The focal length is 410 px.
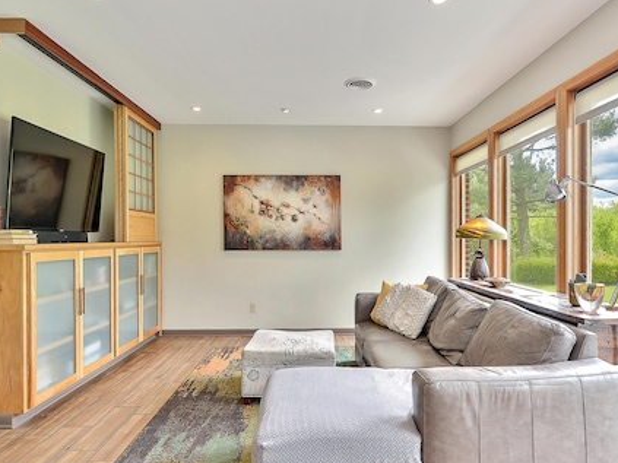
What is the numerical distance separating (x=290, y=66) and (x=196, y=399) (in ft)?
8.95

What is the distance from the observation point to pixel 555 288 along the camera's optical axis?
9.84ft

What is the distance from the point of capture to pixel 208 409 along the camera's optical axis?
2870mm

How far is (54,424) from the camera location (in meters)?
2.71

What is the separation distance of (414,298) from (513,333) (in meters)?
1.33

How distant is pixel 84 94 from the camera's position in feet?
13.7

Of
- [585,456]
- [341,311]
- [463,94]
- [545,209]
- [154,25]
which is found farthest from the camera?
[341,311]

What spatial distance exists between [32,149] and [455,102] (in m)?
3.84

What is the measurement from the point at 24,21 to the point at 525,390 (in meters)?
3.57

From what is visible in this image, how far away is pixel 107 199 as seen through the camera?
457 cm

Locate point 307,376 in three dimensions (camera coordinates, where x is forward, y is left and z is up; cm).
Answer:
(219, 1, -79)

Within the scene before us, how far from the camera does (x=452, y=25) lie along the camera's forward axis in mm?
2741

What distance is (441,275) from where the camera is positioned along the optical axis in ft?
17.0

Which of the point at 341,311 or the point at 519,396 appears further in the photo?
the point at 341,311

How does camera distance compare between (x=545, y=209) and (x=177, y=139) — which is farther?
(x=177, y=139)

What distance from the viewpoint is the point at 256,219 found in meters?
5.20

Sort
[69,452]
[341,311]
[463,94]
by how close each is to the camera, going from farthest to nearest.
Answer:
[341,311] → [463,94] → [69,452]

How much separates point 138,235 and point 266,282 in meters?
1.60

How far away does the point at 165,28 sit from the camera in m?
2.82

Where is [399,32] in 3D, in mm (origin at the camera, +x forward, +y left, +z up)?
(2845, -618, 1343)

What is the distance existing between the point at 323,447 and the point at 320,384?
514mm

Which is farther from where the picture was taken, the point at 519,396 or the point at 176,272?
the point at 176,272

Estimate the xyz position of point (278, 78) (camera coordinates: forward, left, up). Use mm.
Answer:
(3673, 265, 1335)
